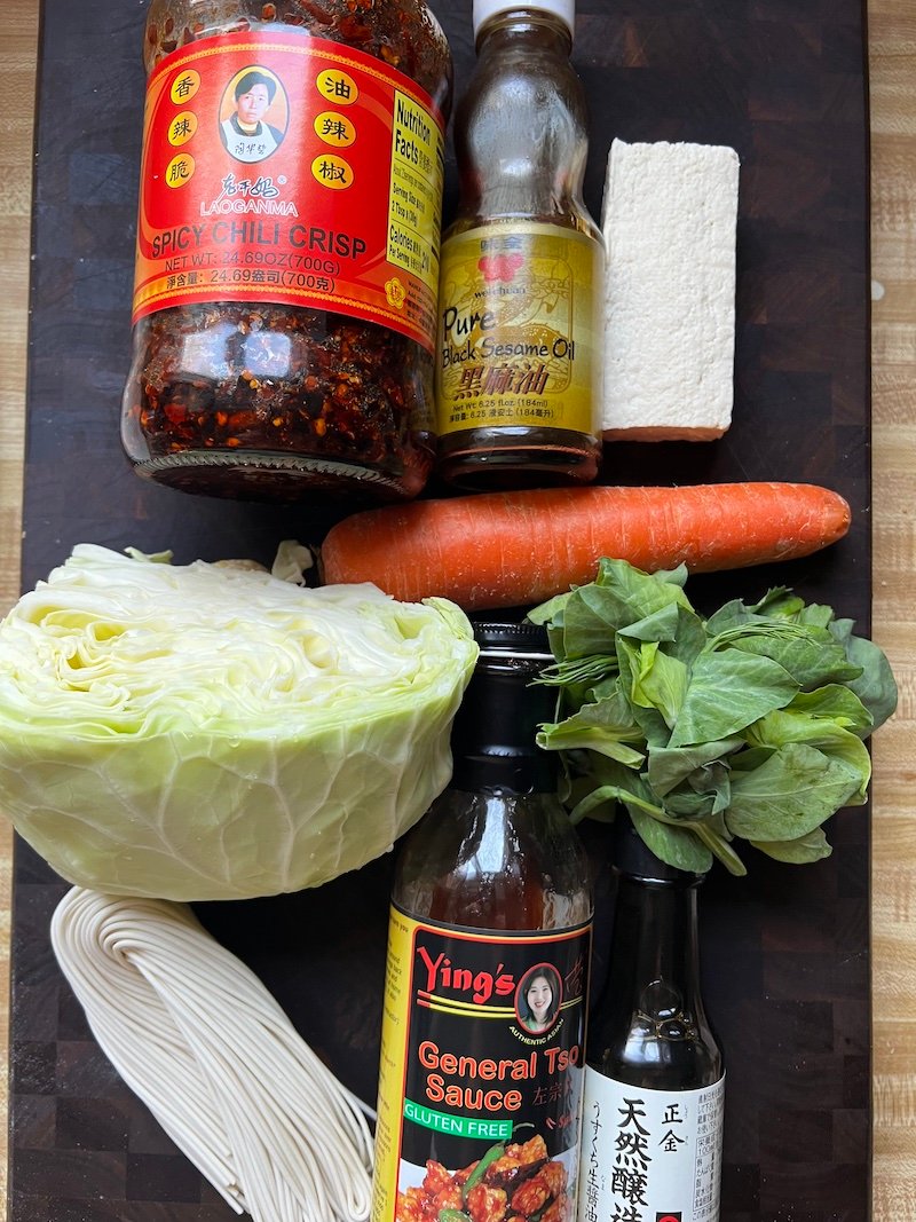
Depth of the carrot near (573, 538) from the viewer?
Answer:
46.5cm
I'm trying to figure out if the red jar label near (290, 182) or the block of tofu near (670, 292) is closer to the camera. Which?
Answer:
the red jar label
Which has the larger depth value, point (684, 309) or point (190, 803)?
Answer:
point (684, 309)
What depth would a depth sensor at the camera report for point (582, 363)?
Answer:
43.9cm
